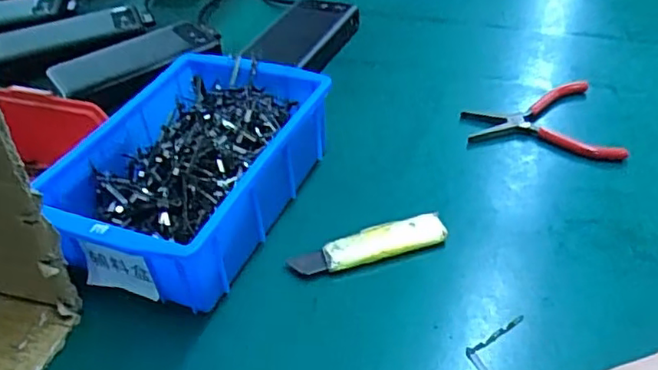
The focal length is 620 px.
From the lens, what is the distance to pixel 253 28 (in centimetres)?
72.3

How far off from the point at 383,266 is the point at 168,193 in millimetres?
150

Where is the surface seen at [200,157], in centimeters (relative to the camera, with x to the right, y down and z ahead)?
(-8.8, -1.9, 42.6)

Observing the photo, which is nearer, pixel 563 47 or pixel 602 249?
pixel 602 249

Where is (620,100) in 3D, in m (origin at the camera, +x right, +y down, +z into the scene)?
(0.253, -0.074, 0.538)

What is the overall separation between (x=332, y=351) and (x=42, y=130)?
0.995 feet

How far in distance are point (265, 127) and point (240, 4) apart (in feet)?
1.212

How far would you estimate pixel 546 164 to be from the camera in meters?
0.479

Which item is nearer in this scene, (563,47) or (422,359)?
(422,359)

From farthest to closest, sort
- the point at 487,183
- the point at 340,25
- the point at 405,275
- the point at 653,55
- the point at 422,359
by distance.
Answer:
the point at 340,25, the point at 653,55, the point at 487,183, the point at 405,275, the point at 422,359

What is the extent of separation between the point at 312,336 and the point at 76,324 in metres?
0.148

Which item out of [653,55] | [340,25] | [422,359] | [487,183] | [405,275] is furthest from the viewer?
[340,25]

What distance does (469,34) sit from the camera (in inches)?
25.48

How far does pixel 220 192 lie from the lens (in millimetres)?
410

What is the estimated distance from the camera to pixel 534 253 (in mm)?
406

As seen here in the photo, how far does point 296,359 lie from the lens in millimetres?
355

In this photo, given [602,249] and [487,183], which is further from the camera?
[487,183]

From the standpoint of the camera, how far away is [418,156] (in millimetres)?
495

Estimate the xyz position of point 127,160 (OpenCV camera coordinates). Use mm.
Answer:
(-147, -18, 453)

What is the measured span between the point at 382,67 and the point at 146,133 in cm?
24.5

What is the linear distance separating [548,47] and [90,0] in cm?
62.4

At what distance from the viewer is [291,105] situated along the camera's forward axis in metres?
0.478

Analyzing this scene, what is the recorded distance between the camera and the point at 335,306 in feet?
1.265
